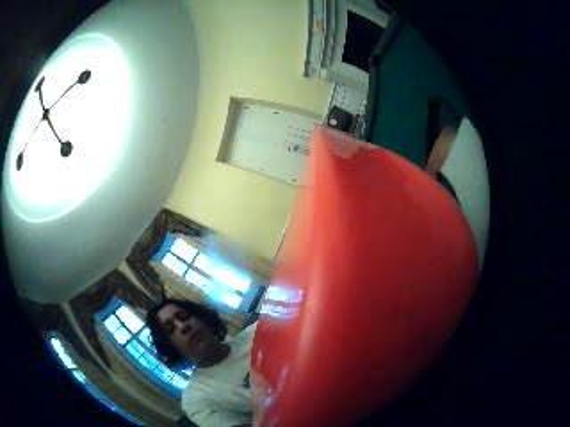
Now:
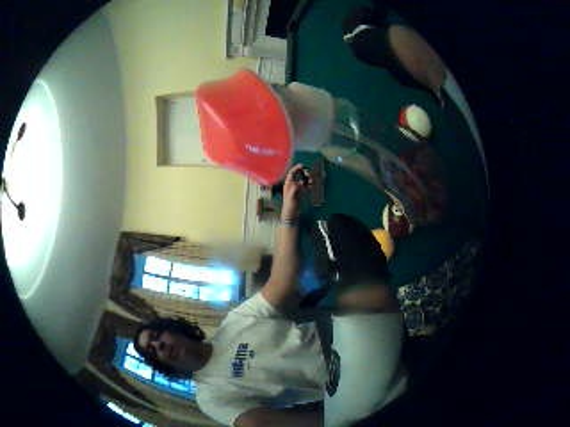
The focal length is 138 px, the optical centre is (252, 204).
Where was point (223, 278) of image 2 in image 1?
[240, 285]
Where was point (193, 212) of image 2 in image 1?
[235, 213]
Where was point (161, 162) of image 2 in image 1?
[220, 159]
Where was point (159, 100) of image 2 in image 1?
[232, 101]
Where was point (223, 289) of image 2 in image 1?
[235, 294]
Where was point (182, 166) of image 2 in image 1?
[239, 168]
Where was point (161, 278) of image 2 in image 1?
[182, 262]
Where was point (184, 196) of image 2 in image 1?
[232, 196]
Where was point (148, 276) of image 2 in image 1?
[171, 256]
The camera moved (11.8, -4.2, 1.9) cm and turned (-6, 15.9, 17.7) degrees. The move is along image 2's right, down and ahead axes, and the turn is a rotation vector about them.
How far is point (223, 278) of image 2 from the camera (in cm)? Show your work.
Match in image 1: (240, 285)
Lens distortion: too large to triangulate
Depth ≈ 260.7 cm
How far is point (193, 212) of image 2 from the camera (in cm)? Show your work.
Match in image 1: (235, 213)
Lens distortion: small
Corrected for the turn = (235, 213) rotated by (6, -15.9, -17.7) degrees = (196, 210)
Disparity in x = 196 − 193 = 3 px, too small to triangulate
Depth ≈ 253.3 cm
